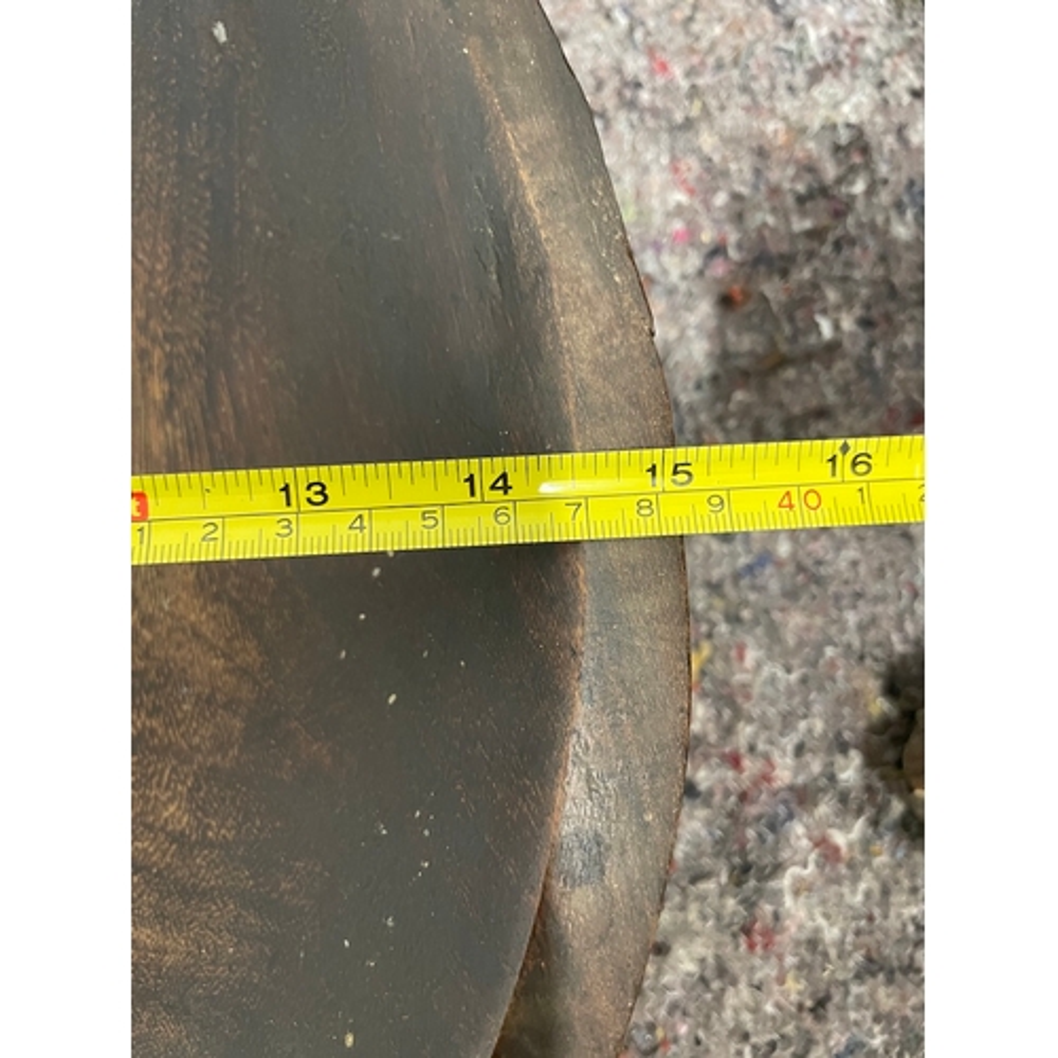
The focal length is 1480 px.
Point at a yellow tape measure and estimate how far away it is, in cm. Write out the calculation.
Pixel: (525, 500)
Opposite edges: (132, 519), (919, 475)
Size in pixels = √((919 - 132)² + (519 - 475)²) = 788 px
True size ≈ 11.0 cm
Depth = focal length × true size / size in pixels = 1480 × 11.0 / 788 = 20.7 cm
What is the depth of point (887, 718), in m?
0.225
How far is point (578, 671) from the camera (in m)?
0.205
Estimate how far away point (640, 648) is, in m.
0.209
